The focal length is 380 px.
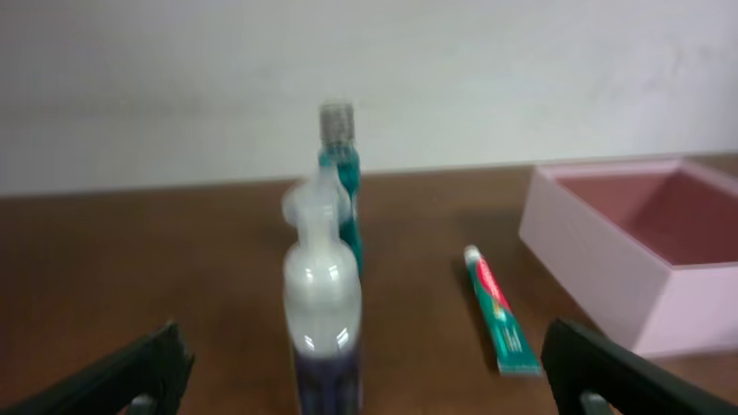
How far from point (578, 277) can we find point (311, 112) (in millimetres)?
426

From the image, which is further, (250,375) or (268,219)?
(268,219)

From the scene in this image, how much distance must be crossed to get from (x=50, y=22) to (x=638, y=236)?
79.5 cm

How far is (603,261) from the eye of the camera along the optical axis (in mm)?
332

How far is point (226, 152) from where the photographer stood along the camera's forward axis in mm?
594

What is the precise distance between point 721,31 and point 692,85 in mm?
86

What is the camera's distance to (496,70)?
0.591 metres

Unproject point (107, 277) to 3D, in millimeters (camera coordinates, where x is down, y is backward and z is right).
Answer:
(74, -397, -281)

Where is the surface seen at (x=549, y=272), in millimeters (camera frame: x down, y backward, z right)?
(69, -401, 192)

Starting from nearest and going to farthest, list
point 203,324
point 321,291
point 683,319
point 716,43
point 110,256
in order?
point 321,291 → point 683,319 → point 203,324 → point 110,256 → point 716,43

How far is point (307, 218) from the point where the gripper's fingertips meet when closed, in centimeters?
10.6

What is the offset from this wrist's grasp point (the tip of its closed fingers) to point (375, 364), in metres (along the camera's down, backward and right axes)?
(0.092, -0.205, 0.005)

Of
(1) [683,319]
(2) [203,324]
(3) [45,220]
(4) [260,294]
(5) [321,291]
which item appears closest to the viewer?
(5) [321,291]

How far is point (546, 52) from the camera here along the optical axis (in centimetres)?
58.7

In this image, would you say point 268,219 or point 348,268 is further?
point 268,219

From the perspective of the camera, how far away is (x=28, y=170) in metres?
0.563

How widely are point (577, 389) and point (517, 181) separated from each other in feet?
1.824

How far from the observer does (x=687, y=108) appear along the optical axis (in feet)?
2.205

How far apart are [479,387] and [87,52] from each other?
2.036 feet

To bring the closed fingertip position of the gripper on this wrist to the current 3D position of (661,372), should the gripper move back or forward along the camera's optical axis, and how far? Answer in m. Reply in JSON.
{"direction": "back", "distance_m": 0.030}

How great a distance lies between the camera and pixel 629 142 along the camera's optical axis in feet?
2.264

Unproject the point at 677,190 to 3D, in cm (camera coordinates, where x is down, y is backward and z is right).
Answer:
(-2.1, -44.9, 37.3)

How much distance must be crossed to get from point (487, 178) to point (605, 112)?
25.6 centimetres

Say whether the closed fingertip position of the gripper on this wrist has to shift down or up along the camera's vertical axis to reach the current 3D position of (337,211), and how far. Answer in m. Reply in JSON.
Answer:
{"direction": "up", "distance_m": 0.032}

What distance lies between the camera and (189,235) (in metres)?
0.469

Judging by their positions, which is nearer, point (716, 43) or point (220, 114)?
point (220, 114)

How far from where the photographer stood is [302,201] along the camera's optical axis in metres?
0.198
